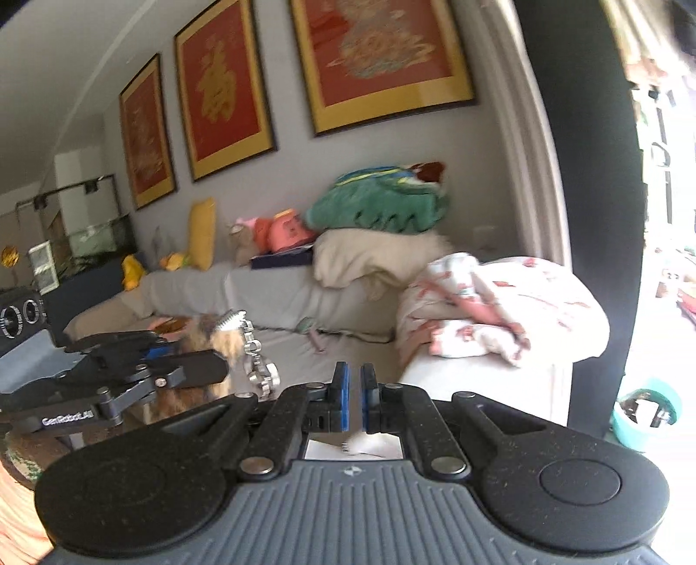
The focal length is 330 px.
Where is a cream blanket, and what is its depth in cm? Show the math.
Position in the image: (370, 256)
Edges: (381, 296), (383, 232)
Size in pixels = √((383 − 381)² + (296 − 232)²) = 64 px
Real size ≈ 22.4 cm
Depth = focal length × real size / size in pixels = 330 × 22.4 / 64 = 115.5 cm
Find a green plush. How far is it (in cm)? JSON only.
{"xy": [379, 204], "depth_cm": 103.6}
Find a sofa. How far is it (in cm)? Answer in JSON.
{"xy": [278, 300], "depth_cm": 139.4}
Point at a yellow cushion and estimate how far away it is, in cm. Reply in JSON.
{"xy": [202, 230], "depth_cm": 169.1}
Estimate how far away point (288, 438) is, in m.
0.061
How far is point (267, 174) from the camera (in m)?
1.502
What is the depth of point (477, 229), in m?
1.141
